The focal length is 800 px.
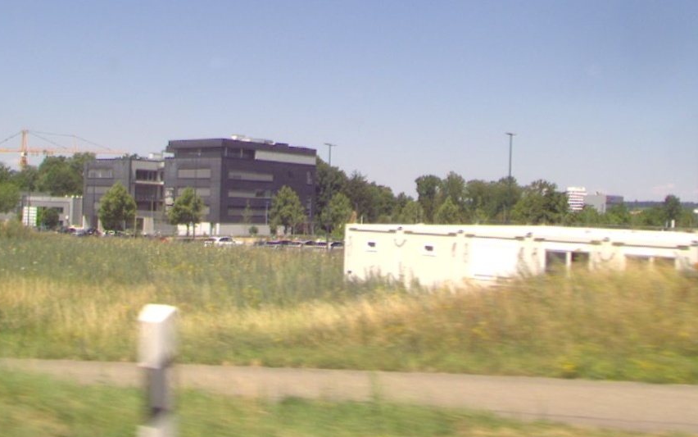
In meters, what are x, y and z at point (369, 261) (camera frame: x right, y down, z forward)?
(0.81, 1.85, 36.63)

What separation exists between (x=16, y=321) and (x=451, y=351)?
12.4 m

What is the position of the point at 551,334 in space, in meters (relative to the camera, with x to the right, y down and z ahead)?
(3.30, 1.82, 13.54)

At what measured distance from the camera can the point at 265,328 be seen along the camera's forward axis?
17453 mm

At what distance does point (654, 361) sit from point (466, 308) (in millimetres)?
4705

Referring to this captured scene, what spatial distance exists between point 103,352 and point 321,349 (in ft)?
15.1

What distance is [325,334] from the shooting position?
1535 cm

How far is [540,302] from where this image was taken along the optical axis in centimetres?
1587

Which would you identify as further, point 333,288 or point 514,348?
point 333,288

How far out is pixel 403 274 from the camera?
3539 centimetres

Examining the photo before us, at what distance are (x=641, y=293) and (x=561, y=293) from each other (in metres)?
1.48

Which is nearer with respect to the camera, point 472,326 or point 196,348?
point 472,326

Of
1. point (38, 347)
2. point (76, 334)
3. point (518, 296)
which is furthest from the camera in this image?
point (76, 334)

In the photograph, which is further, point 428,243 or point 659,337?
point 428,243

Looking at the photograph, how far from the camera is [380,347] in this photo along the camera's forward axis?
563 inches

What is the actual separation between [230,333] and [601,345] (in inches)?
295

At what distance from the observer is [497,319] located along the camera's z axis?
1497 cm

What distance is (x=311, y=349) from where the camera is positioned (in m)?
15.2

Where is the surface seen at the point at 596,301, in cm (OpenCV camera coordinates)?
(428, 139, 1449)

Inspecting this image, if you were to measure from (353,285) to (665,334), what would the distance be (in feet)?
66.2

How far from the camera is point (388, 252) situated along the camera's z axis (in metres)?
35.9

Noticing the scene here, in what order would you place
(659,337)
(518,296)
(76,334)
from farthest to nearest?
1. (76,334)
2. (518,296)
3. (659,337)

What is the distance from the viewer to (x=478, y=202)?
3082 inches
